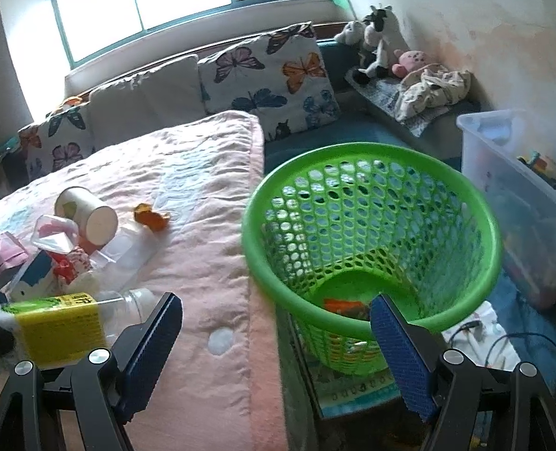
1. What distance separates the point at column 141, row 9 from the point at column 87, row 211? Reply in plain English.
A string stretched from the point at column 141, row 9 to the point at column 87, row 211 would measure 214.1 cm.
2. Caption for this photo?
Robot gripper near a green basket and clutter
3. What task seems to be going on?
Picking up clutter into a basket
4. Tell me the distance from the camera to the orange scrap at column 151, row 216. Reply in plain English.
From the lens, the orange scrap at column 151, row 216 is about 31.0 cm away.
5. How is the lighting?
Daylight from a window at the upper left lights the scene, leaving the floor area darker.
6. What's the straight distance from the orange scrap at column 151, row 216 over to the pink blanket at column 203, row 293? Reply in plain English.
From the orange scrap at column 151, row 216 to the pink blanket at column 203, row 293 it is 12.4 cm.
